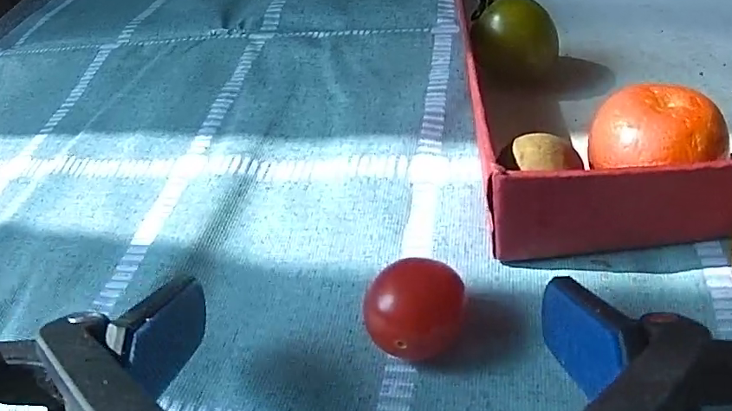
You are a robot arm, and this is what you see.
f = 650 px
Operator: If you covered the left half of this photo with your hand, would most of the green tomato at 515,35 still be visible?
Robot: Yes
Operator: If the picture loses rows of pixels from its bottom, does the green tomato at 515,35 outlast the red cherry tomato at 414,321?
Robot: Yes
